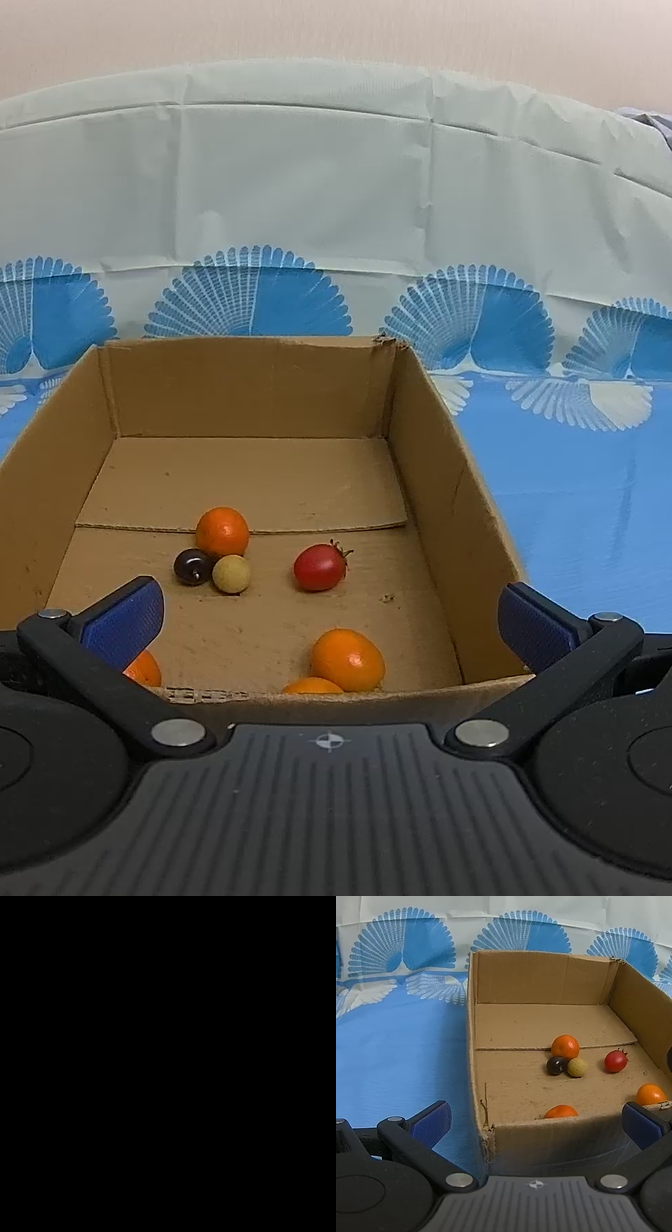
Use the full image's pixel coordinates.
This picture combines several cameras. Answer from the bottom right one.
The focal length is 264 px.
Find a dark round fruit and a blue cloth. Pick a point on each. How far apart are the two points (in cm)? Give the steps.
Dark round fruit: pixel (555, 1066), depth: about 34.4 cm
Blue cloth: pixel (369, 1059), depth: about 35.5 cm
Offset across the image: about 29.0 cm
Depth offset = 35.5 - 34.4 = 1.1 cm
Straight-line distance = sqrt(offset across the image^2 + depth offset^2) = sqrt(29.0^2 + 1.1^2) = 29.0 cm
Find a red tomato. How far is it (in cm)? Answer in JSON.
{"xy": [615, 1061], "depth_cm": 35.8}
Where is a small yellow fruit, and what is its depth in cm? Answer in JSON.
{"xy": [576, 1068], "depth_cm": 34.6}
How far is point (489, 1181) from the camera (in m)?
0.06
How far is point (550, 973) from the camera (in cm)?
46.0
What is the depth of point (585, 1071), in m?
0.36
